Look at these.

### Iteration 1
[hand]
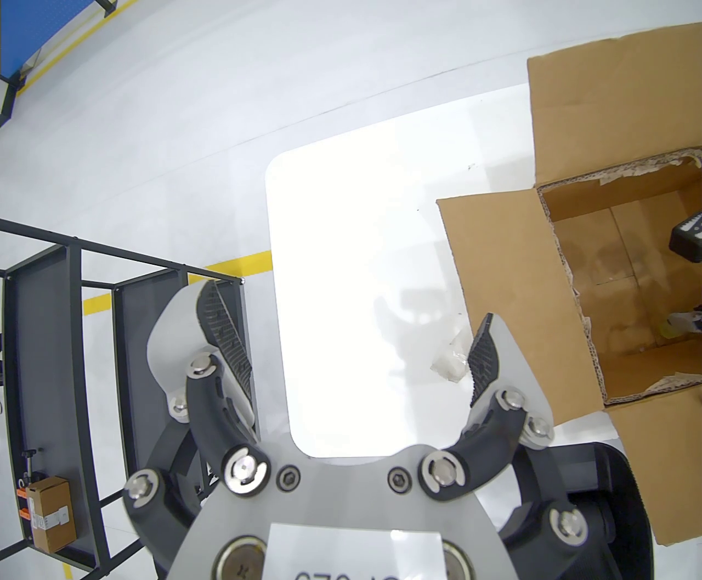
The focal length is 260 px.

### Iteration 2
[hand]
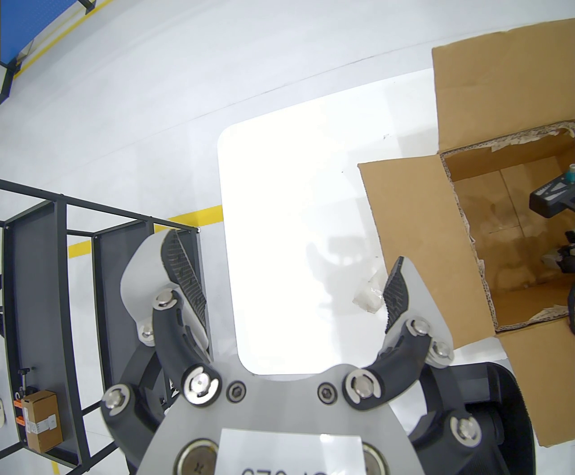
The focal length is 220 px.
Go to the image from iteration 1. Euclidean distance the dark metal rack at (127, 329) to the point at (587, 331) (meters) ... 1.33

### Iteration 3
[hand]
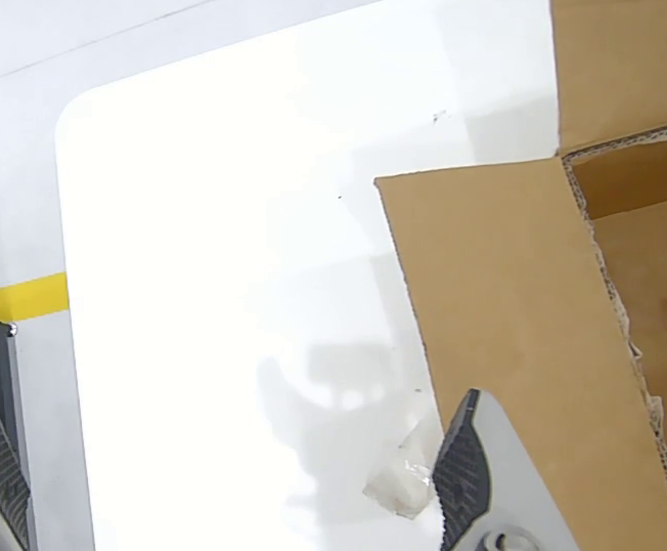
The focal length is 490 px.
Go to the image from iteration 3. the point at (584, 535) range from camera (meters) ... 0.26
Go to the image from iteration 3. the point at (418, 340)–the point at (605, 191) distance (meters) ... 0.17
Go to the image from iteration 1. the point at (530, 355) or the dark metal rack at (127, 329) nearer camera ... point at (530, 355)
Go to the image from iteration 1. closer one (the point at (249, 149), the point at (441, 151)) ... point at (441, 151)
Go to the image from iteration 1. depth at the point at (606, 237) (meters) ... 0.38
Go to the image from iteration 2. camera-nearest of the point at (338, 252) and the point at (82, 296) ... point at (338, 252)
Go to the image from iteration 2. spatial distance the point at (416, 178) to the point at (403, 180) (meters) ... 0.02
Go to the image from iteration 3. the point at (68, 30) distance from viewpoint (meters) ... 1.29
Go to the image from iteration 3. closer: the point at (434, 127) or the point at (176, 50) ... point at (434, 127)
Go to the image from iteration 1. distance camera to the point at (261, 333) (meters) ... 1.19
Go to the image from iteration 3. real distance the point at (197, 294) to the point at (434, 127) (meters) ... 0.27
